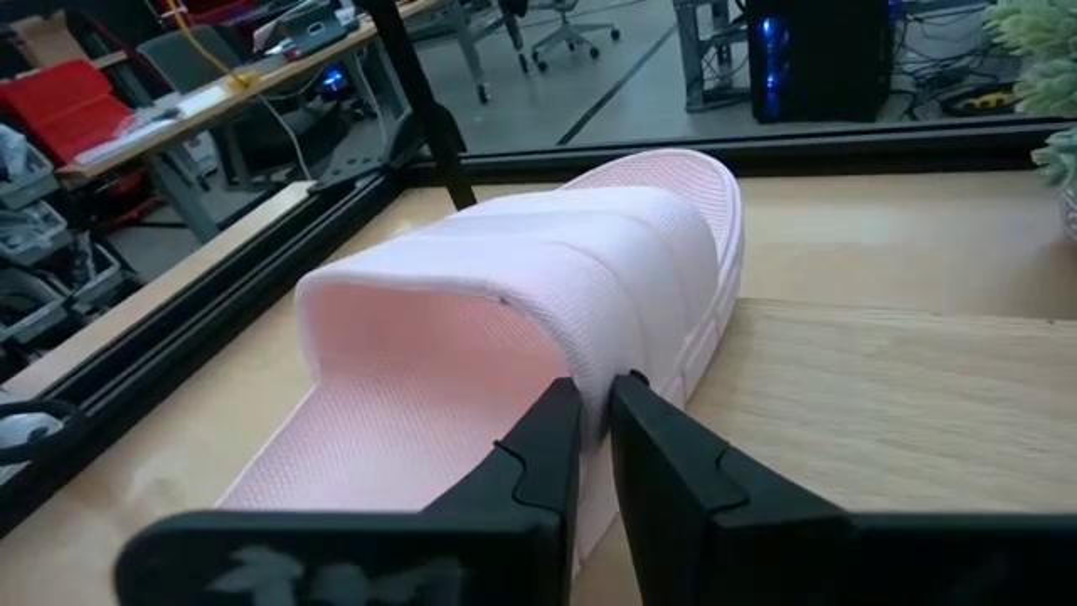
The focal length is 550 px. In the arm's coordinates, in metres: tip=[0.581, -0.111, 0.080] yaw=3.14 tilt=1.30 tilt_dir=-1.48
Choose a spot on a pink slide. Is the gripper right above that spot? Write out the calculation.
Pink slide: pixel (574, 280)
Going straight down, the gripper lands at: (593, 397)
Gap right in the picture ≈ 0.002 m
Gap up in the picture ≈ 0.017 m
Picture right, in the arm's axes = (cos(yaw), sin(yaw)) = (cos(3.14), sin(3.14)) = (-1.000, 0.002)
Picture up, in the arm's axes = (-sin(yaw), cos(yaw)) = (-0.002, -1.000)
Move = gap right × picture right + gap up × picture up = 0.002 × (-1.000, 0.002) + 0.017 × (-0.002, -1.000) = (-0.002, -0.017) m
Goal = tip + move = (0.581, -0.111) + (-0.002, -0.017) = (0.579, -0.128) m
Length of the move = √((-0.002)² + (-0.017)²) = 0.017 m
Lined up (within 0.02 m)? 0.017 < 0.02, so yes
